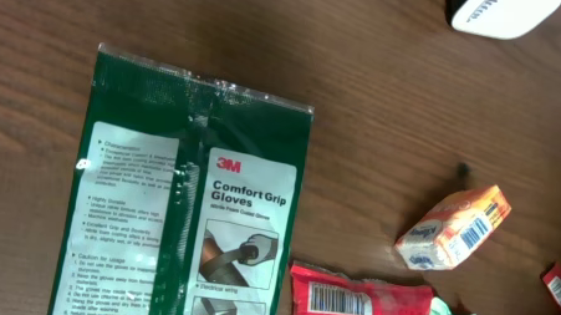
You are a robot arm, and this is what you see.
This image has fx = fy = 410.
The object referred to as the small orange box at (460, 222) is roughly 86 mm long.
